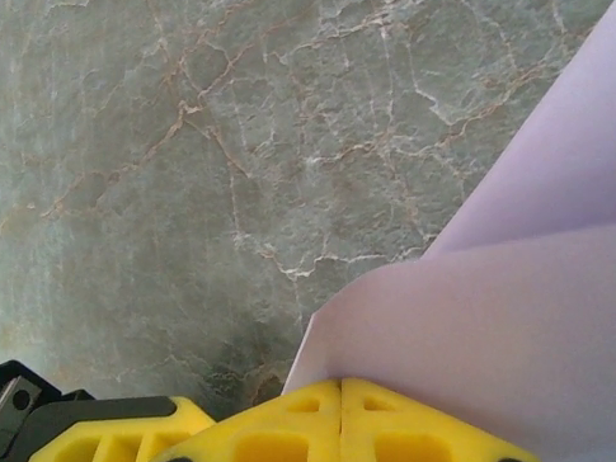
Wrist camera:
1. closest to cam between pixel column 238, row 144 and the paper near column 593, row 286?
The paper near column 593, row 286.
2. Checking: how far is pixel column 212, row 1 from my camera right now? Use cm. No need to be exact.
16 cm.
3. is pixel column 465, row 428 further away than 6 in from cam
No.
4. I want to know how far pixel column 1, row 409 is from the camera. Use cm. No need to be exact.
15 cm.
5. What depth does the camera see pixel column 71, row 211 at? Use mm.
251 mm.
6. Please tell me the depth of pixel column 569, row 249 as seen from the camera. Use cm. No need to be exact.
8 cm.
